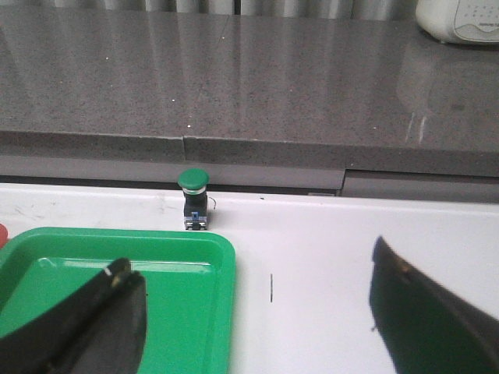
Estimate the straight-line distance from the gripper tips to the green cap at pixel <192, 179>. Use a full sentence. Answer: The distance from the fingertips to the green cap at pixel <192, 179> is 36.9 cm.
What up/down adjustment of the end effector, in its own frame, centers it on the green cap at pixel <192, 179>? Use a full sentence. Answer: For the arm to point straight at the green cap at pixel <192, 179>, its up/down shift in the tool frame is 9.8 cm down.
